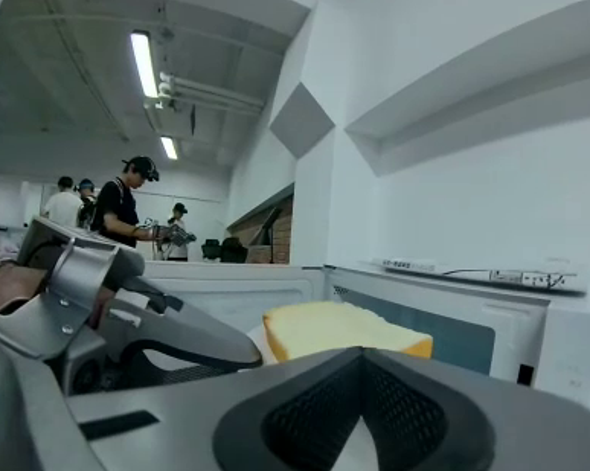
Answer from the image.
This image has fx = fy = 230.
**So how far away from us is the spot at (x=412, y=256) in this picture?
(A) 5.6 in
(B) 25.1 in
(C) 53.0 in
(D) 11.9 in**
B

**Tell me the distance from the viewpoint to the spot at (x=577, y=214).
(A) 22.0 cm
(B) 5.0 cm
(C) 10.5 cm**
A

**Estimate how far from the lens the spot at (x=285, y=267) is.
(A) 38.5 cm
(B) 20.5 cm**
A

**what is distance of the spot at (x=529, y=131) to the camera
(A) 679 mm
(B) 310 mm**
B

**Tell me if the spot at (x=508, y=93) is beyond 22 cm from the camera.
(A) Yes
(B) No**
A

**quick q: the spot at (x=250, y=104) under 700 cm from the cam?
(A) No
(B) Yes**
B

